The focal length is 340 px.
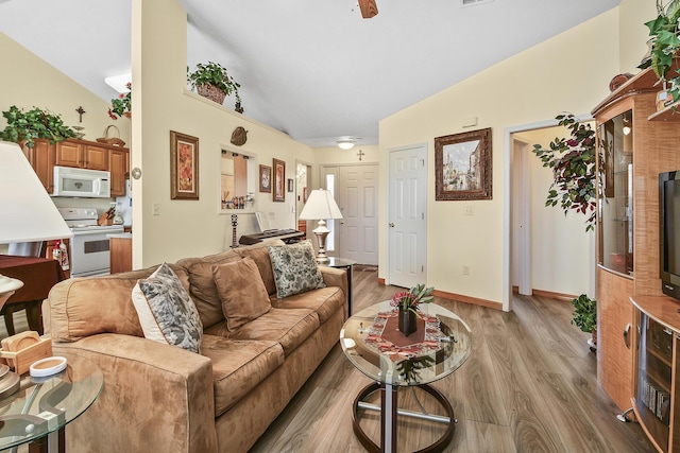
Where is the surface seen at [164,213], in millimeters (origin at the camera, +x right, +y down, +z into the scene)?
(-1664, -121, 3209)

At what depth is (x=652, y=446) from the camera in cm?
164

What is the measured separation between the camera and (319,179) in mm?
7113

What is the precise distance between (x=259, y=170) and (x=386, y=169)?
1884 millimetres

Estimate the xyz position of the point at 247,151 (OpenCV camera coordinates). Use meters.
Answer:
(-1.27, -1.03, 4.65)

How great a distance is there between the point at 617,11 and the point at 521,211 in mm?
2206

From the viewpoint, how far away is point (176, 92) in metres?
3.32

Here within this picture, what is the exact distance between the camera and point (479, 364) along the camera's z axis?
2502 millimetres

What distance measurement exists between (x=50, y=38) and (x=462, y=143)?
5.04 meters

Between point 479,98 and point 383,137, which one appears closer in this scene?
point 479,98

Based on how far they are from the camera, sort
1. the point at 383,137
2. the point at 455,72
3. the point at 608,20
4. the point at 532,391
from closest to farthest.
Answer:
1. the point at 532,391
2. the point at 608,20
3. the point at 455,72
4. the point at 383,137

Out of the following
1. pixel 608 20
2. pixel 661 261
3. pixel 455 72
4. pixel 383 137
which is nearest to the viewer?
pixel 661 261

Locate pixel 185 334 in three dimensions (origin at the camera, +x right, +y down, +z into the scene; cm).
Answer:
(-70, 49, 154)

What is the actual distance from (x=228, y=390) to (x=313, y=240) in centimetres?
572

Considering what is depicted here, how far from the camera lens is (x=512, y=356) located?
2.63 metres

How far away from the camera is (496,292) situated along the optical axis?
153 inches

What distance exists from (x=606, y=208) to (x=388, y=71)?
8.99 ft

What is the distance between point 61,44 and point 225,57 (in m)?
1.94

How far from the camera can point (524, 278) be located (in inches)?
174

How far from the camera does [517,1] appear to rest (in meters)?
2.81

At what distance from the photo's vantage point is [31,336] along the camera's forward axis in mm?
1175

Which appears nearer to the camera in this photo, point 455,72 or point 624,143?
point 624,143

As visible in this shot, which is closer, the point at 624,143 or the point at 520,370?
the point at 624,143
